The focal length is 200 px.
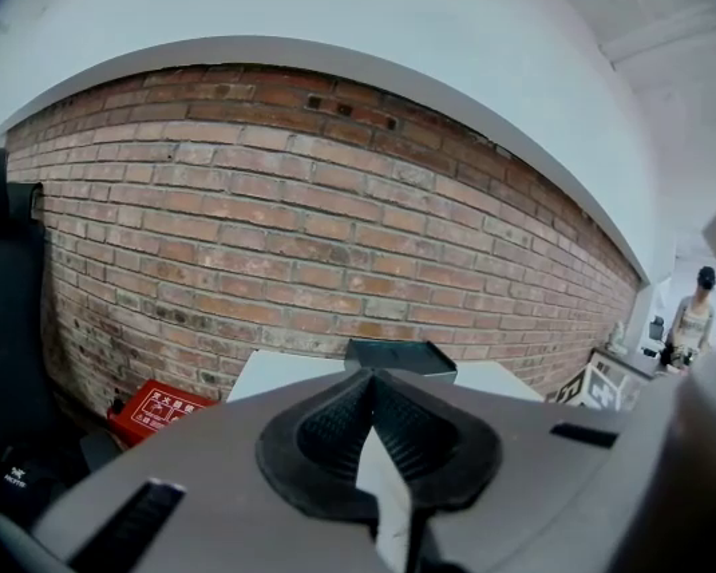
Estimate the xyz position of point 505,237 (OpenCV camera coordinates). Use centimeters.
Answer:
(46.3, -14.8, 53.1)

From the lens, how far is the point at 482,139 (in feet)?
1.445

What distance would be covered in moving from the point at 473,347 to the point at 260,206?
2.460ft

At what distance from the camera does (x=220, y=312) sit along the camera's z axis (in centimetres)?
46.3

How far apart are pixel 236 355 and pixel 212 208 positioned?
14.92 inches

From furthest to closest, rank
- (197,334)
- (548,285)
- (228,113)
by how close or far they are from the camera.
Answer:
1. (548,285)
2. (197,334)
3. (228,113)

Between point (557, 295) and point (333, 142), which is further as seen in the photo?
point (557, 295)

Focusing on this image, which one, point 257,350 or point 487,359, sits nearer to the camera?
point 257,350

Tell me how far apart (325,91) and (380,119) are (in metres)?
0.154

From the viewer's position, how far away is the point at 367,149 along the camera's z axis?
1.365ft

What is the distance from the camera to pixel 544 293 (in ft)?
2.051

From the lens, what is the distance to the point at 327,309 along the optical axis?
0.501m

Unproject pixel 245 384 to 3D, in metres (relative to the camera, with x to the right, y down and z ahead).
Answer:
(-0.233, 0.206, 0.375)

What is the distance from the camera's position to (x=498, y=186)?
485 millimetres

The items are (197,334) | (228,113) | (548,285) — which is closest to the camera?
(228,113)

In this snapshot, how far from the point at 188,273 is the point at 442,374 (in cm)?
65.8

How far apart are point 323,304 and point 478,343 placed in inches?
20.82

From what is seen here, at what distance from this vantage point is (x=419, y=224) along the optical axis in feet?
1.579

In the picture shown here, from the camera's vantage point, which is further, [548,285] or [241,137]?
[548,285]

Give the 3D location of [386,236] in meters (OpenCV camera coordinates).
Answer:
(0.068, -0.122, 0.476)

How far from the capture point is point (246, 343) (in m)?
0.492

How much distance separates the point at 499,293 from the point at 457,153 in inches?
18.15

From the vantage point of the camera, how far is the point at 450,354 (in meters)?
0.601
